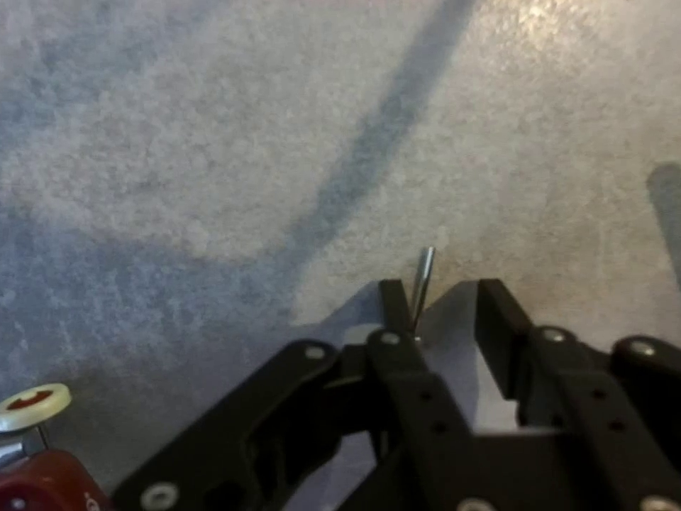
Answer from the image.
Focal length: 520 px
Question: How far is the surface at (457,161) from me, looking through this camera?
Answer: Looks like 0.166m.

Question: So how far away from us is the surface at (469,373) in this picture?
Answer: It's roughly 0.182m from the lens.

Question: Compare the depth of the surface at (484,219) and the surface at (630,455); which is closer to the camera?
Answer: The surface at (630,455) is nearer the lens.

